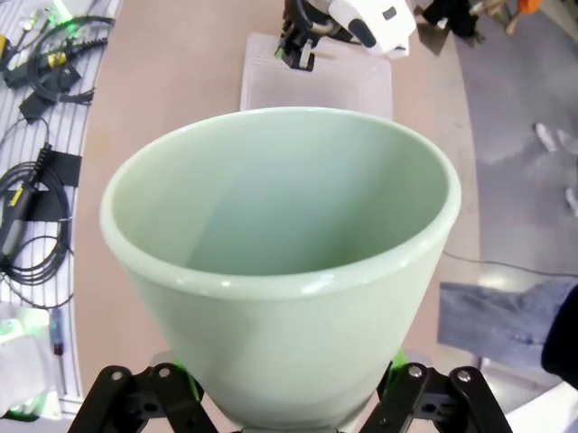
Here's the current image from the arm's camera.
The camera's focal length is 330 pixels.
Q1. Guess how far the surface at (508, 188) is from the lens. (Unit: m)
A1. 1.73m

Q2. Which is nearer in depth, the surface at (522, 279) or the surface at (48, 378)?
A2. the surface at (48, 378)

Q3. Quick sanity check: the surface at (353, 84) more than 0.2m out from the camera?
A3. yes

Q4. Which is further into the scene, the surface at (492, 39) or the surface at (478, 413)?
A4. the surface at (492, 39)

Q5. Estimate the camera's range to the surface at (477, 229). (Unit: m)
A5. 1.63m

